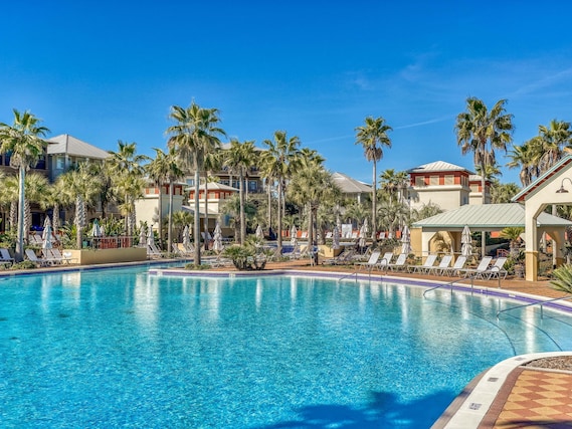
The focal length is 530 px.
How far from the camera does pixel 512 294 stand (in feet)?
57.1

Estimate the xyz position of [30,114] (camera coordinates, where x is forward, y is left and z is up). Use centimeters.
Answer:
(2723, 1319, 519)

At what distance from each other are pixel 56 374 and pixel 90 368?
23.7 inches

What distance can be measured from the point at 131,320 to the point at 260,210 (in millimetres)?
43570

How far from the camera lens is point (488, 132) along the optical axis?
32576 millimetres

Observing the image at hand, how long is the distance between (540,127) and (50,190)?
3436 cm

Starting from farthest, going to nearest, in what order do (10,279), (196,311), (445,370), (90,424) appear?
(10,279), (196,311), (445,370), (90,424)

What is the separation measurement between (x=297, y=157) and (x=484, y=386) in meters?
28.4

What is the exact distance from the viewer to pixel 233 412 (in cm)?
759

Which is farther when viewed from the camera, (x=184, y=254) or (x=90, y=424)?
(x=184, y=254)

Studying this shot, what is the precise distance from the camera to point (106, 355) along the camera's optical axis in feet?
35.0

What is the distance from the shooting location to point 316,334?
12.6 m

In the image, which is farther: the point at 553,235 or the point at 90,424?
the point at 553,235

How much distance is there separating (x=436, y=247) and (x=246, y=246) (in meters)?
10.5

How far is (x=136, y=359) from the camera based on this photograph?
407 inches

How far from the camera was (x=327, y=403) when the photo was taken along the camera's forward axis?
797 centimetres

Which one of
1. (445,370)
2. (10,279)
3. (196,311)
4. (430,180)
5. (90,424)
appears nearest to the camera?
(90,424)

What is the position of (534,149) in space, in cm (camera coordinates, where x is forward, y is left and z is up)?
(3436, -1605, 422)

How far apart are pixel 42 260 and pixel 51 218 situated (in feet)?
84.7

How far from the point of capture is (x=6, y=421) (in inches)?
286

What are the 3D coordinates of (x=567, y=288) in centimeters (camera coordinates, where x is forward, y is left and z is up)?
(931, -493, -130)

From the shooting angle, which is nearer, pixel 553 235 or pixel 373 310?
pixel 373 310

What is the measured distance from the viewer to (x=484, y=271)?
2151cm
